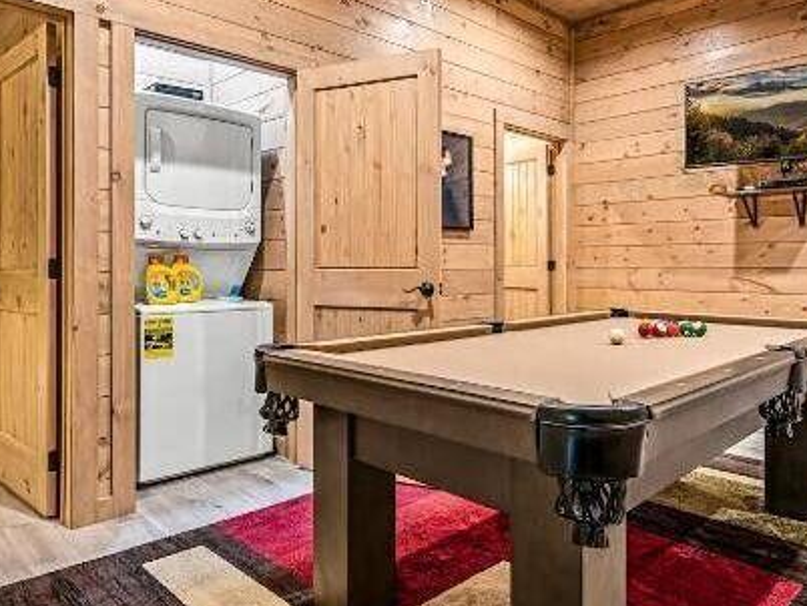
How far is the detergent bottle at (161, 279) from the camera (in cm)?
339.1
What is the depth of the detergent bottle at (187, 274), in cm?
348.1
